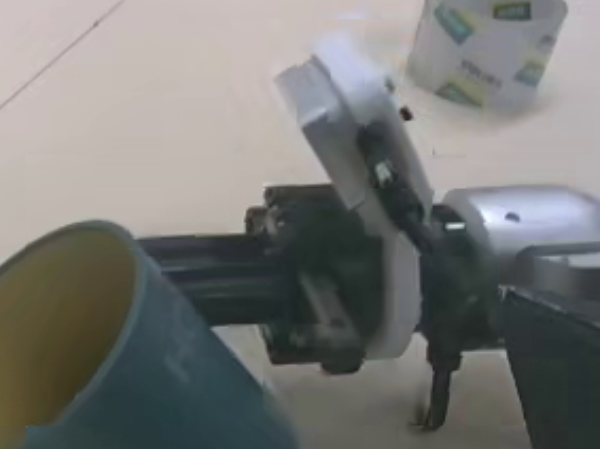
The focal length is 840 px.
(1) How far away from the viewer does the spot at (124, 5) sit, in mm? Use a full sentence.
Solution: The spot at (124, 5) lies at roughly 648 mm from the camera.
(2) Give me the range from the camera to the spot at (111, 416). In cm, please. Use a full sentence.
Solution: The estimated depth of the spot at (111, 416) from the camera is 21.6 cm.
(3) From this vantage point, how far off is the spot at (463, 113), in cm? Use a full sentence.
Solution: The range from the camera to the spot at (463, 113) is 57.5 cm.
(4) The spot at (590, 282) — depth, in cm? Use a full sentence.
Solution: The estimated depth of the spot at (590, 282) from the camera is 30.0 cm.
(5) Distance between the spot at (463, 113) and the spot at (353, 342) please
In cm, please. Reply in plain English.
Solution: Straight-line distance, the spot at (463, 113) to the spot at (353, 342): 31.0 cm.
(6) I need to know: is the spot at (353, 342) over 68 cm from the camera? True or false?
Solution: false
